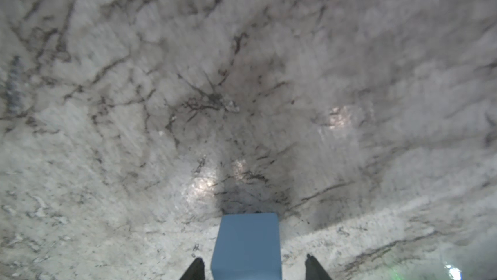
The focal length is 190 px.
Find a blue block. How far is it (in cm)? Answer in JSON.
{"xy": [246, 265], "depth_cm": 8.0}
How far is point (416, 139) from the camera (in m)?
0.081
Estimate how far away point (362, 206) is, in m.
0.098
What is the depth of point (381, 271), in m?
0.120
